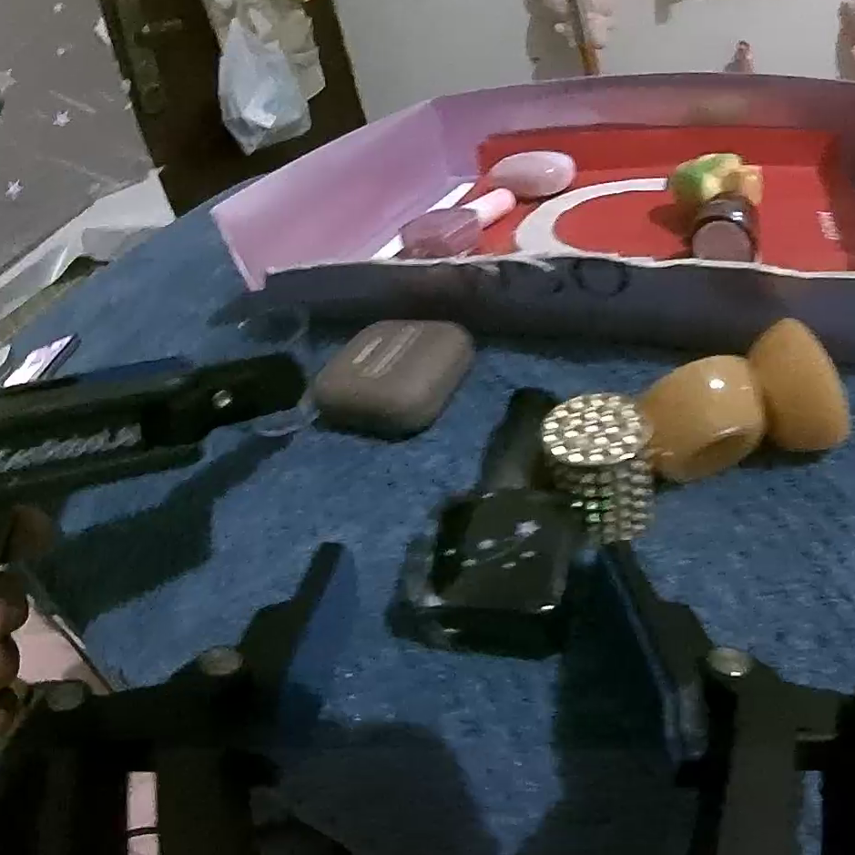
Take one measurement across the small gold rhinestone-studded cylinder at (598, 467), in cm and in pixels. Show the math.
Real size ≈ 2.2 cm
Edge pixels: (552, 469), (648, 466)
Size in the image = √((648 - 552)² + (469 - 466)²) = 96 px
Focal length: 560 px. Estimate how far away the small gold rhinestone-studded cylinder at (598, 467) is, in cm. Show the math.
Depth = focal length × real size / size in the image = 560 × 2.2 / 96 = 12.8 cm
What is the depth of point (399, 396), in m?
0.176
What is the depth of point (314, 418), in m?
0.203
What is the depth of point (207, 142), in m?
0.941
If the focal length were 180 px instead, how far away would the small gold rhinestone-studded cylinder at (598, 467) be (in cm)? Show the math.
Depth = focal length × real size / size in the image = 180 × 2.2 / 96 = 4.1 cm
